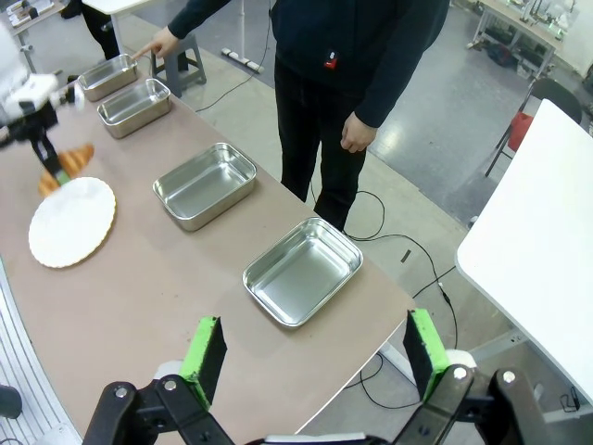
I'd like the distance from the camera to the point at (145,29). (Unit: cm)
287.6 cm.
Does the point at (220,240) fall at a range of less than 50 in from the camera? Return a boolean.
True
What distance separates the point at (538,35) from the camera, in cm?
196.6 cm.
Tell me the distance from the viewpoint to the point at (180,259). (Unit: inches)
23.1 in.
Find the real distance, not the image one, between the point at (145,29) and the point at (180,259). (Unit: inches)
136.6 in.
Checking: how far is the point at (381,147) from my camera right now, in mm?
2086 mm.
